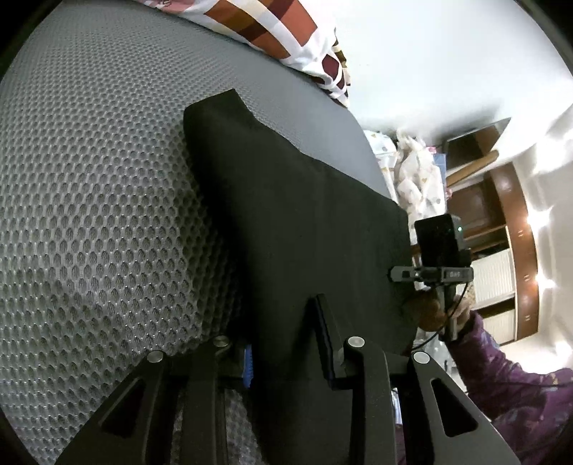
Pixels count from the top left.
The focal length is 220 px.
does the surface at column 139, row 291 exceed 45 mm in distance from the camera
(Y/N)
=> Y
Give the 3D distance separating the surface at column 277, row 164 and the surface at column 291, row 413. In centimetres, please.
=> ~14.9 cm
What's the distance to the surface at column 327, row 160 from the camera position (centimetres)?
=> ~28.3 cm
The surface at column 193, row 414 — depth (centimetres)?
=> ~4.4 cm
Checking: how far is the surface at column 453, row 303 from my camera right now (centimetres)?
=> ~22.5 cm
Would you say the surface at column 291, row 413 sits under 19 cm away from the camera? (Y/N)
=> Y
